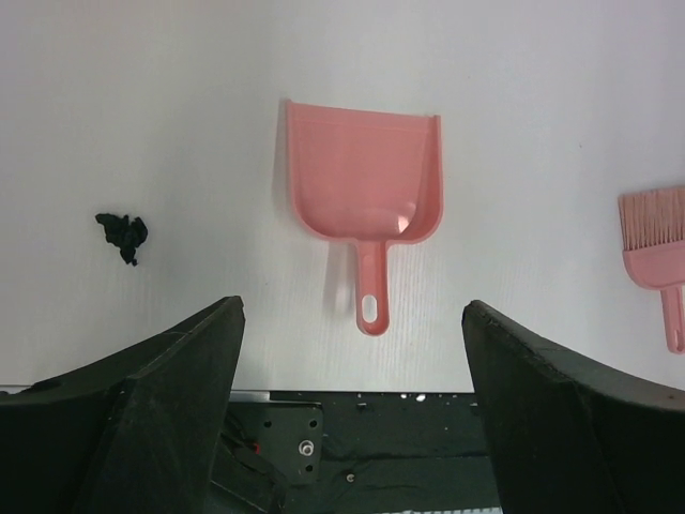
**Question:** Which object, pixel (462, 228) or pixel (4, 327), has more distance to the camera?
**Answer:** pixel (462, 228)

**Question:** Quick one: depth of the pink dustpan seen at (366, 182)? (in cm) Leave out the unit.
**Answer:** 39

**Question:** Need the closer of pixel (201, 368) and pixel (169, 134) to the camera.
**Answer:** pixel (201, 368)

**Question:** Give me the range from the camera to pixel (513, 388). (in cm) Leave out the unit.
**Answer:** 10

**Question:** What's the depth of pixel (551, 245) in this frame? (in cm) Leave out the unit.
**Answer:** 44

